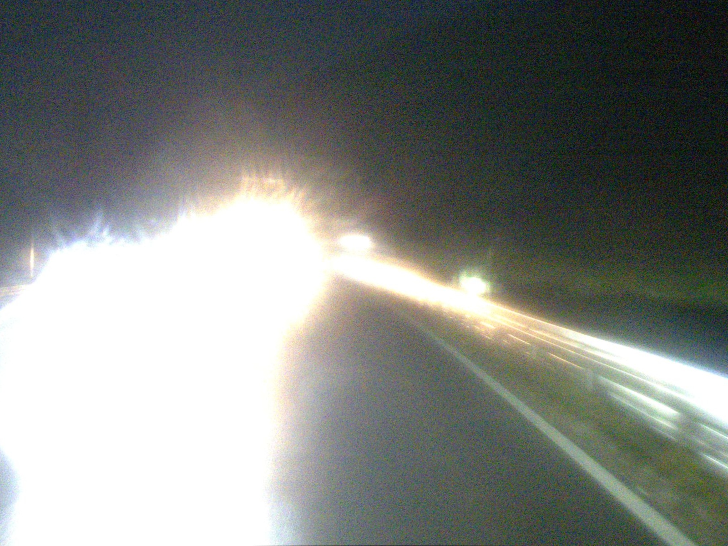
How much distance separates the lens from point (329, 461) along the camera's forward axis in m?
11.2

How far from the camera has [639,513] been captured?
30.7 ft

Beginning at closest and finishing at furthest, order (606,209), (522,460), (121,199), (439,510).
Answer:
(439,510) < (522,460) < (606,209) < (121,199)

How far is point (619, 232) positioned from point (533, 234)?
1490cm

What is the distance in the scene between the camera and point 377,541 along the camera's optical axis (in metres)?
8.34

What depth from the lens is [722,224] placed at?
92.3 ft

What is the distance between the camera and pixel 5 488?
10069 mm

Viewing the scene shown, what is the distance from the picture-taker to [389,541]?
8.27m

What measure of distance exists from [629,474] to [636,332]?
10865 millimetres

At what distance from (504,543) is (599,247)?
93.5ft

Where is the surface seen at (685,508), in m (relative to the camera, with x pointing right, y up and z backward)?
(1.88, -1.37, -9.09)

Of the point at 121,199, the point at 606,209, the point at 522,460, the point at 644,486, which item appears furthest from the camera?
the point at 121,199

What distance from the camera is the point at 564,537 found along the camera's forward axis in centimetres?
841

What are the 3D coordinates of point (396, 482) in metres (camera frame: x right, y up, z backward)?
(0.21, -1.37, -10.26)

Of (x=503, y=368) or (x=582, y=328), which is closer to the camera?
(x=503, y=368)

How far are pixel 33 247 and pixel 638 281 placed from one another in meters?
15.6

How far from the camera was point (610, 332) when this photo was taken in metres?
22.3

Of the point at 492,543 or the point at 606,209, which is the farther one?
the point at 606,209

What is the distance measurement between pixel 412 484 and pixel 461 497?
0.68 metres

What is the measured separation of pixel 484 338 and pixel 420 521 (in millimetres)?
16360

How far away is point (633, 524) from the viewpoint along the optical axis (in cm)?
874

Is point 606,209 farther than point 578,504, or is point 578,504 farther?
point 606,209

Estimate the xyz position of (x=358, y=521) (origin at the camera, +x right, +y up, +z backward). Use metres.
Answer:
(-0.03, -1.37, -8.66)
